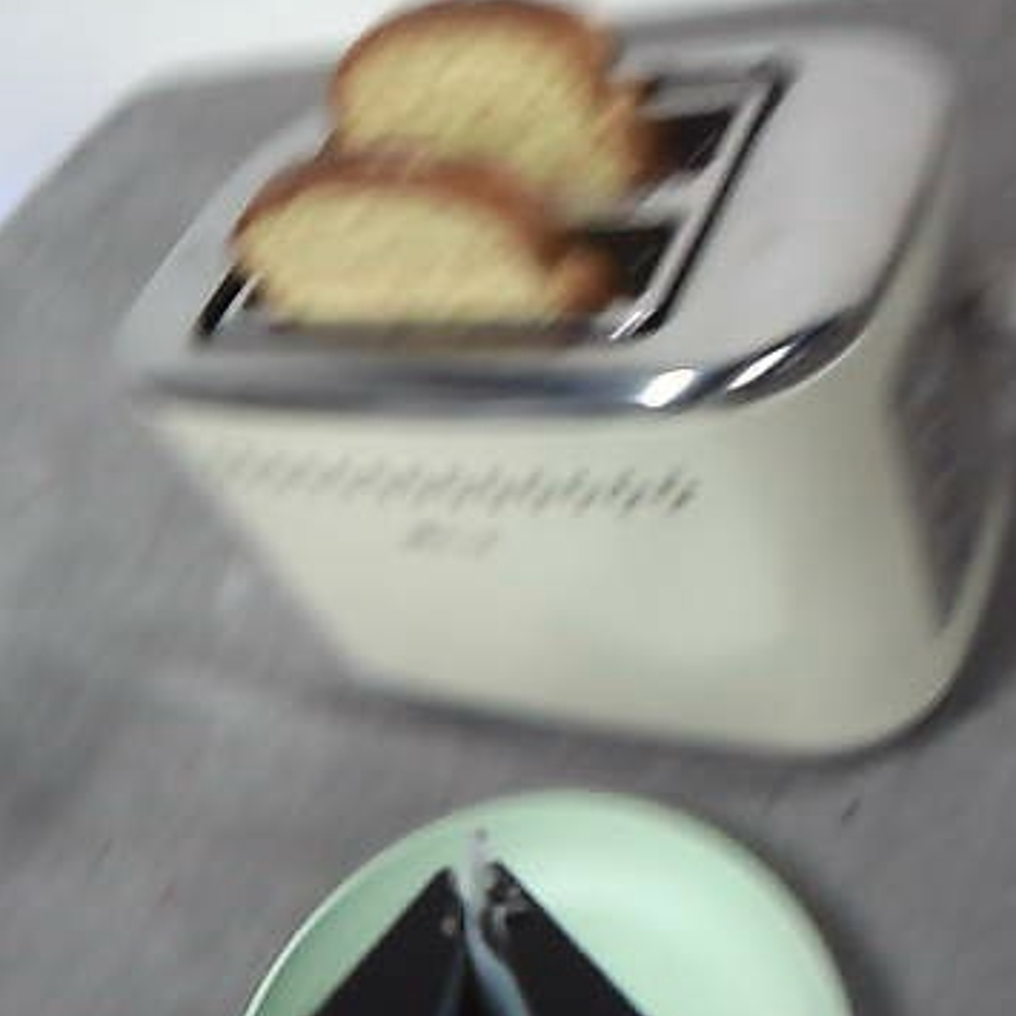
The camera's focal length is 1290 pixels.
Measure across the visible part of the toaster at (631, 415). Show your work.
Actual span ≈ 24.7 cm
Endpoints: (198, 482), (985, 361)
Span in the image = √((985 − 198)² + (482 − 361)²) = 796 px
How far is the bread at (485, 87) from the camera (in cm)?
39.7
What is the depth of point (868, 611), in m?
0.37
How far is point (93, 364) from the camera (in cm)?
80.4
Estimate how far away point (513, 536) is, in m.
0.38
